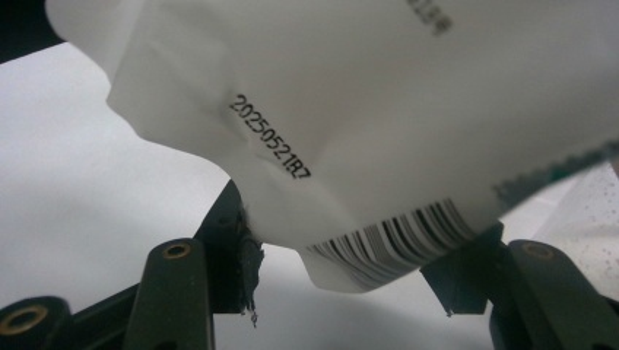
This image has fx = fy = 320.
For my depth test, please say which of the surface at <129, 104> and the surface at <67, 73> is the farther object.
the surface at <67, 73>
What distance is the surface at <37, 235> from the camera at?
roughly 16.1 centimetres
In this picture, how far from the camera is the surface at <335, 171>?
roughly 6.6 centimetres
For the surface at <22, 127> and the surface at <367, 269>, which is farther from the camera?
the surface at <22, 127>
